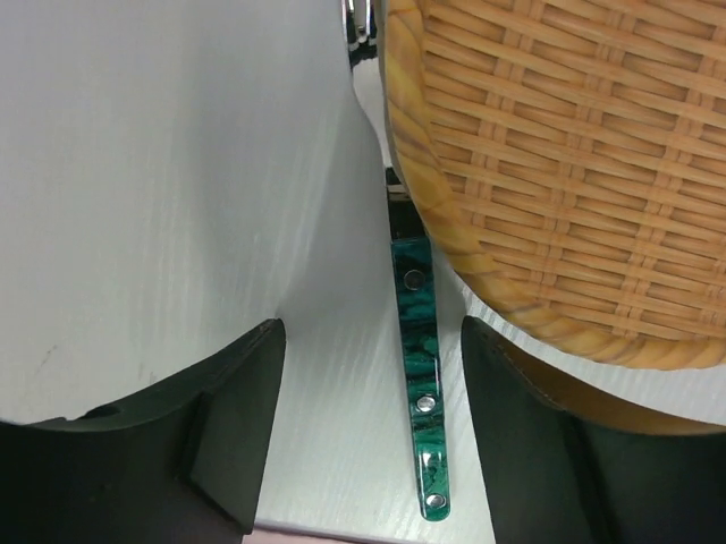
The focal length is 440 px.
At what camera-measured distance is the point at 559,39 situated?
0.369ft

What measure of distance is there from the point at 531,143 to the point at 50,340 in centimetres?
16.6

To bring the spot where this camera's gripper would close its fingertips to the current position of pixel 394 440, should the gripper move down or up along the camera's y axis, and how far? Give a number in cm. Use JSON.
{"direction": "down", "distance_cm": 4.4}

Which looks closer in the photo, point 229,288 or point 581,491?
point 581,491

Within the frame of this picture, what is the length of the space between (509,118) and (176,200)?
10.0cm

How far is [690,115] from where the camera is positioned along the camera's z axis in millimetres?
120

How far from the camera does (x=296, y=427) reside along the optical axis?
16.3cm

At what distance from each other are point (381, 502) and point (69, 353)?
128 mm

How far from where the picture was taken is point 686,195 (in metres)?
0.13

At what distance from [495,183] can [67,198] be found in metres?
0.13

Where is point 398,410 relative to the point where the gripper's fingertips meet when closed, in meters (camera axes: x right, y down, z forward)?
(0.010, 0.031, 0.012)

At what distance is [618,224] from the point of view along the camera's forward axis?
5.03 inches

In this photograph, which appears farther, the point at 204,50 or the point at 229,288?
the point at 229,288

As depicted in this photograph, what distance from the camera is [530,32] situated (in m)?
0.11

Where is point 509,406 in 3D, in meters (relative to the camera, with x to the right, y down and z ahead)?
(0.031, 0.029, 0.097)

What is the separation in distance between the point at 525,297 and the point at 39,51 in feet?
0.50

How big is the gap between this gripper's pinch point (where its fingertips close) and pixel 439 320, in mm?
23

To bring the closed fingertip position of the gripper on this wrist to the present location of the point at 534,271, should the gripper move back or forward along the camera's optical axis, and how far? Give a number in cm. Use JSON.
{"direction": "back", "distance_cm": 2.1}

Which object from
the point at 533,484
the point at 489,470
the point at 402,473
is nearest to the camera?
the point at 533,484

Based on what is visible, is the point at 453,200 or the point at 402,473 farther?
the point at 402,473

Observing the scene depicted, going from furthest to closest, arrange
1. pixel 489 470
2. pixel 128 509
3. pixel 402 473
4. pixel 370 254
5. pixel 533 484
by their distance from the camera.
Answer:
pixel 402 473 > pixel 370 254 > pixel 489 470 > pixel 533 484 > pixel 128 509

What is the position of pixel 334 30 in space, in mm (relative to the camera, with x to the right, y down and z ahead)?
(-10, -67, 122)

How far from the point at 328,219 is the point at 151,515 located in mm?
92

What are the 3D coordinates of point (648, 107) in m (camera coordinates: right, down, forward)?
(0.076, -0.045, 0.119)

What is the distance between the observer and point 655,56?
11.5 cm

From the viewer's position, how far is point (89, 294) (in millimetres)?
145

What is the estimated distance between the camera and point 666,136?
12.2 cm
